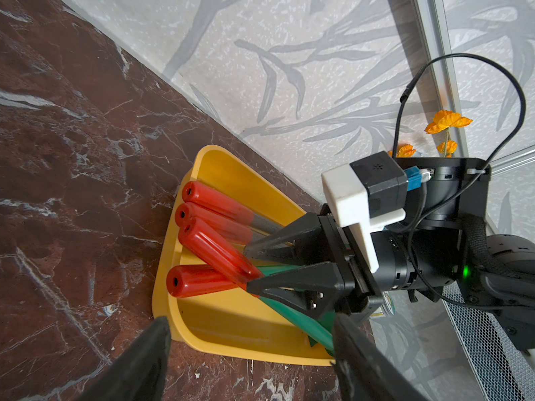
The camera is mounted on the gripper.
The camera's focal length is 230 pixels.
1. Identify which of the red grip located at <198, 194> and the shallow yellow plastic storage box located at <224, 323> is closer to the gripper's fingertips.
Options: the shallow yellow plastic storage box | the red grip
the red grip
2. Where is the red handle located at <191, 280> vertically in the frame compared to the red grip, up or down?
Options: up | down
down
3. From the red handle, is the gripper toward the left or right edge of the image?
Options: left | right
right
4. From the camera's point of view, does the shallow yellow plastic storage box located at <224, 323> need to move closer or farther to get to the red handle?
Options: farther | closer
closer
